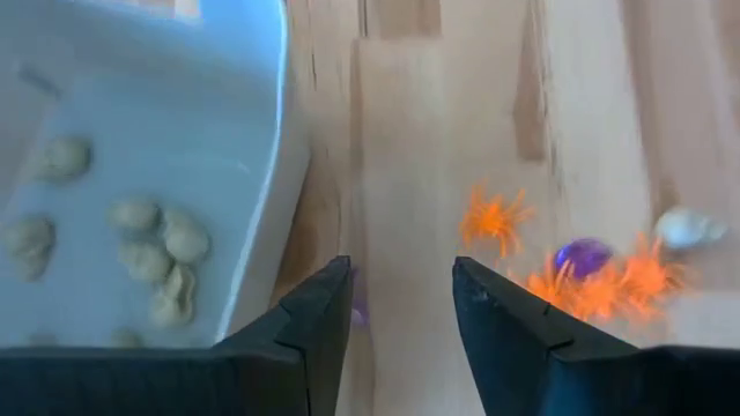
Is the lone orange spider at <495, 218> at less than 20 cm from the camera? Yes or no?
Yes.
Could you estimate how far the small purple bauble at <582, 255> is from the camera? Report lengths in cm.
Approx. 15.8 cm.
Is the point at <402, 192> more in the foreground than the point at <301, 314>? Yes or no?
No.
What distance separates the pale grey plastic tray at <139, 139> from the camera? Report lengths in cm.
Approx. 16.8 cm.
